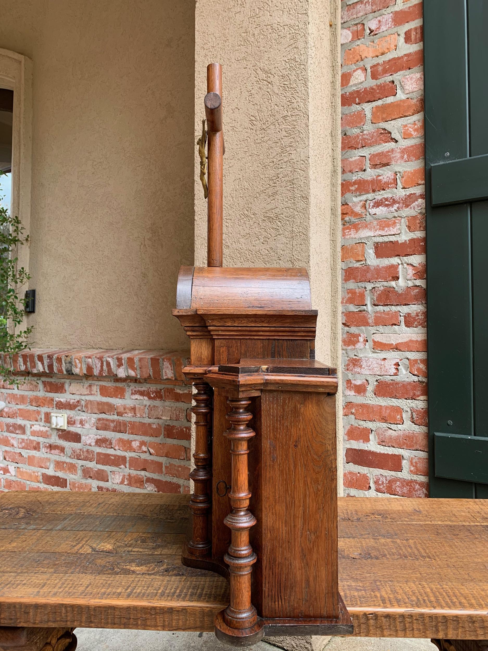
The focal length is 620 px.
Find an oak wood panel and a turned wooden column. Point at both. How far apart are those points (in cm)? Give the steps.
Oak wood panel: pixel (297, 506), depth ≈ 106.2 cm
Turned wooden column: pixel (239, 519), depth ≈ 103.3 cm
Gap in the image plane ≈ 10.0 cm
Depth gap = 106.2 − 103.3 = 2.9 cm
Total distance = √(gap in the image plane² + depth gap²) = √(10.0² + 2.9²) = 10.4 cm
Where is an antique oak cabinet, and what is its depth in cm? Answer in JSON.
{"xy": [259, 435], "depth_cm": 106.5}
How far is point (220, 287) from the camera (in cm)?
122.4
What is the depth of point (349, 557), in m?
1.21
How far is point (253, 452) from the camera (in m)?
1.08
